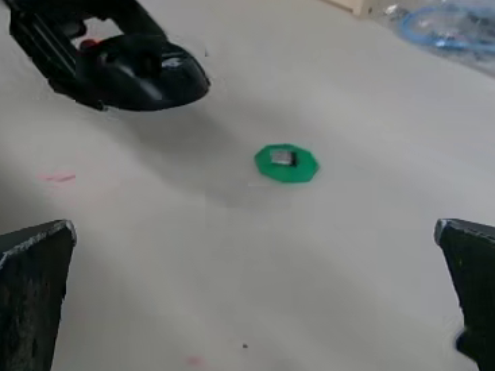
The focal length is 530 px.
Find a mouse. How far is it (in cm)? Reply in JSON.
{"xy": [138, 72], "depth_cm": 29.8}
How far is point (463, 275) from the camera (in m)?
0.09
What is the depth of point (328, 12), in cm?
69.3
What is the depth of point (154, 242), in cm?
32.0
